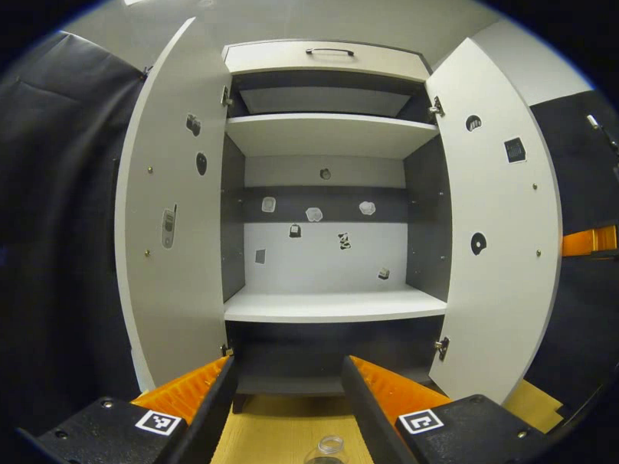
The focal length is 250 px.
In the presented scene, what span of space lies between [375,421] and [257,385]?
0.49 metres

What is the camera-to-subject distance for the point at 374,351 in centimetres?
59.0

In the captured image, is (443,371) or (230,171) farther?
(230,171)

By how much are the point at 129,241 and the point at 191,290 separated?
15.1 cm

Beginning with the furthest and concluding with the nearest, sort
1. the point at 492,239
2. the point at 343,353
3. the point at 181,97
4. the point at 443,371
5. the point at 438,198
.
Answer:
the point at 343,353
the point at 438,198
the point at 443,371
the point at 492,239
the point at 181,97

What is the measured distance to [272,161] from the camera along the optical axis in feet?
2.32

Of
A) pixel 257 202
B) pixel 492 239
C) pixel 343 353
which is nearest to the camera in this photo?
pixel 492 239

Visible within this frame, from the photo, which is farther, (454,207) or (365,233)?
(365,233)

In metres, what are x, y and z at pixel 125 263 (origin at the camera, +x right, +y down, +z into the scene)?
(-0.164, 0.028, 0.172)

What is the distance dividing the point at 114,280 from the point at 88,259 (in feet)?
0.43

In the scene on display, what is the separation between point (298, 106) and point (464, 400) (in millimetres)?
791

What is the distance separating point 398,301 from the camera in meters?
0.52

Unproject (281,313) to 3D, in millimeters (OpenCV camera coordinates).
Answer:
(-54, 182, 454)

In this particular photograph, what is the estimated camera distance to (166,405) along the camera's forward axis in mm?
66

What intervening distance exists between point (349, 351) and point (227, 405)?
23.41 inches

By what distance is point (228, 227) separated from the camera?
1.788 feet

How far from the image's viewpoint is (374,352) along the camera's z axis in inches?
23.05

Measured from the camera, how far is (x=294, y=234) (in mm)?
705

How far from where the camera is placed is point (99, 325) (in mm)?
510

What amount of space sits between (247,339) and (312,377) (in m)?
0.27

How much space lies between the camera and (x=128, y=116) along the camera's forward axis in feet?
1.98

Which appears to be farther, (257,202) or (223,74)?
(257,202)

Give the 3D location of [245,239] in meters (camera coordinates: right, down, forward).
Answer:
(-0.187, 0.023, 0.698)
